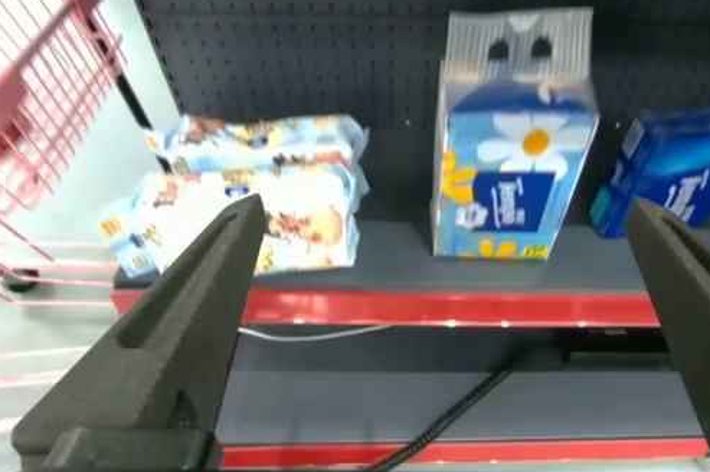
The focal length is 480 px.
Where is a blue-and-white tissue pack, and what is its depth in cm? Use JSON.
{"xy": [516, 140], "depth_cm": 42.6}
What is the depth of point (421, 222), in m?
0.60
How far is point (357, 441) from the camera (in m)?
0.81
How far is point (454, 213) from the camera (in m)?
0.49
